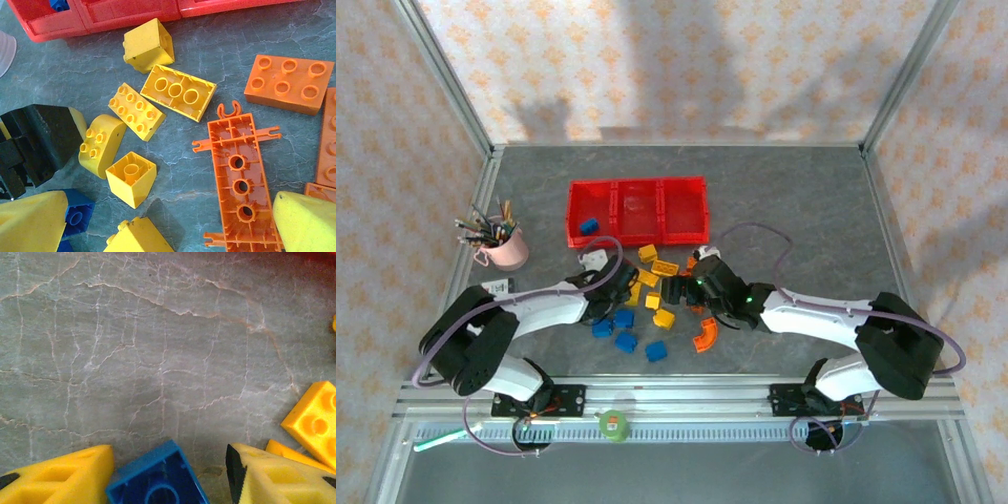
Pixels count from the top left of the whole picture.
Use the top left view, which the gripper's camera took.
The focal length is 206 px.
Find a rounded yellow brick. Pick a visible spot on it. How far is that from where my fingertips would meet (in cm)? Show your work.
Where the fingertips would meet: at (170, 201), depth ≈ 9.3 cm
Rounded yellow brick: at (99, 144), depth ≈ 20.4 cm
Forward = object depth - fingertip depth = 20.4 - 9.3 = 11.1 cm
Right of the fingertips ≈ -7.1 cm
Down from the fingertips ≈ -1.5 cm
Straight-line distance = √(forward² + right² + down²) = √(11.1² + (-7.1)² + (-1.5)²) = 13.3 cm
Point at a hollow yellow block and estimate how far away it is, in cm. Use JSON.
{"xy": [177, 92], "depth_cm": 17.9}
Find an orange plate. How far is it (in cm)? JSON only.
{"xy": [288, 83], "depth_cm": 13.3}
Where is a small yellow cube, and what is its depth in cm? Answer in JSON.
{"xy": [131, 176], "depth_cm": 17.3}
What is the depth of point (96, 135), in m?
0.207
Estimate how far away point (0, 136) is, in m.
0.167
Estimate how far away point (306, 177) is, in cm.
13.7
